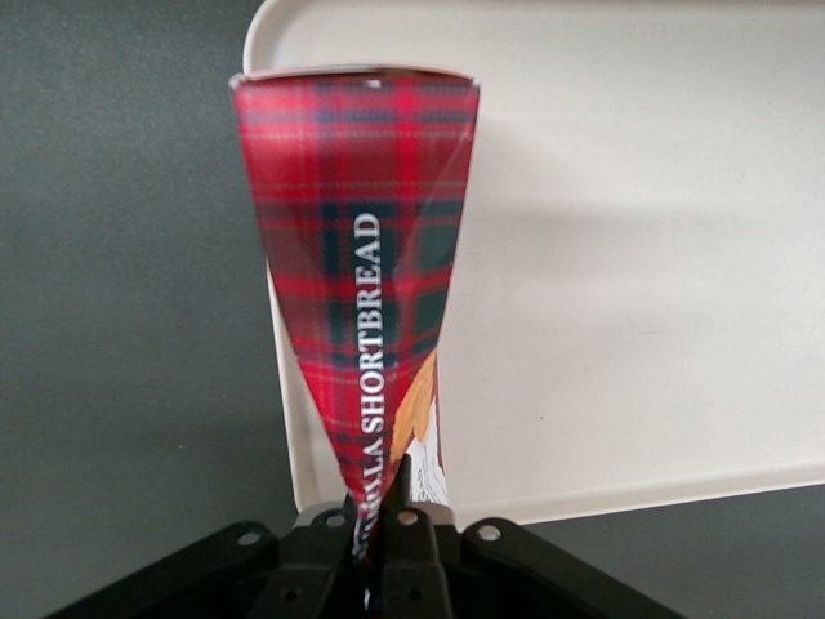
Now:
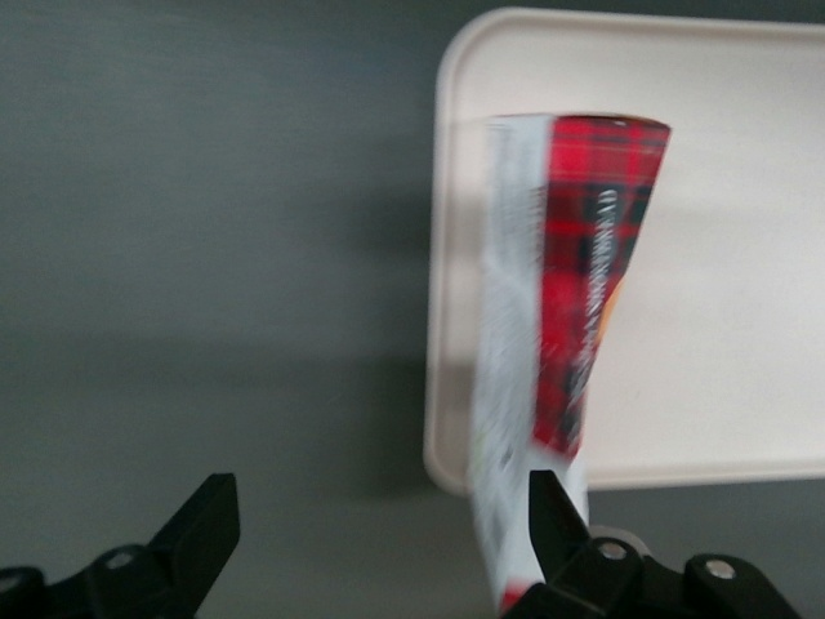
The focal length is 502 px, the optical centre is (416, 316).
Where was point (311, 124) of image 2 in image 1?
[102, 123]
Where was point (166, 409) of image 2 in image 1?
out of view
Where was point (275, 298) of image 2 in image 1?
[90, 331]
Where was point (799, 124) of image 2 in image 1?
[682, 98]
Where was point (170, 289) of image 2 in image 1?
out of view
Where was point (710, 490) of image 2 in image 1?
[639, 517]
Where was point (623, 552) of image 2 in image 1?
on the gripper
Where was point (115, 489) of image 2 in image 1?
out of view
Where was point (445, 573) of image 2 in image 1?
out of view
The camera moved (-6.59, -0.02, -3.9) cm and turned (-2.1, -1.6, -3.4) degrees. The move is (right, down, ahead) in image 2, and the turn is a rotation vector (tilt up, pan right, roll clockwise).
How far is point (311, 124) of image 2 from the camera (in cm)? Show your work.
In image 1: (102, 123)
Lens distortion: small
Corrected for the turn = (102, 123) rotated by (2.1, 1.6, 3.4) degrees = (129, 87)
Parallax in x = 129 - 311 = -182 px
Pixels from centre = 129 - 416 = -287 px
Depth = (focal length * move right - pixels from centre * move ahead) / parallax = (502 * (-6.59) - (-287) * (-3.9)) / (-182) = (-3308.18 - 1119.3) / (-182) = -4427.48 / (-182) = 24.3 cm
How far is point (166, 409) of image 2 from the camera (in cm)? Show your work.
In image 1: out of view, so can't triangulate
Estimated depth ~ 28.5 cm
